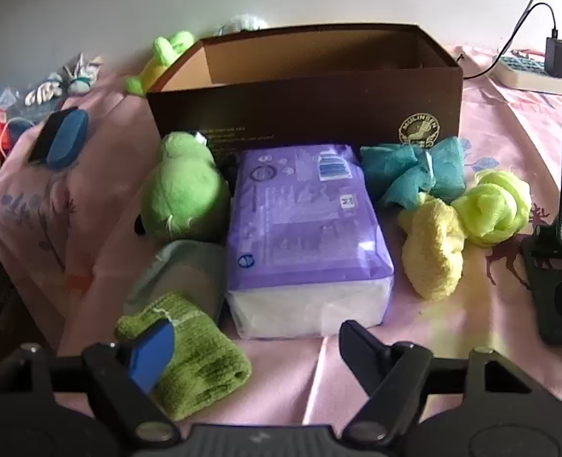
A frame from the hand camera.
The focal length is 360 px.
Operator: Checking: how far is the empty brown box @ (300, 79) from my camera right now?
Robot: 0.299 meters.
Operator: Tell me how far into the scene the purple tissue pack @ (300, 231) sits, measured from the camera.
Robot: 0.235 meters.
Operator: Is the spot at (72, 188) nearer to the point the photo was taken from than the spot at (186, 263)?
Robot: No.
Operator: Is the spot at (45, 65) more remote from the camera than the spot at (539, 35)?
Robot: Yes.
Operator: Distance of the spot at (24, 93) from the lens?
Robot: 0.743 meters.
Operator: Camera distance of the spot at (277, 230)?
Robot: 0.240 meters.
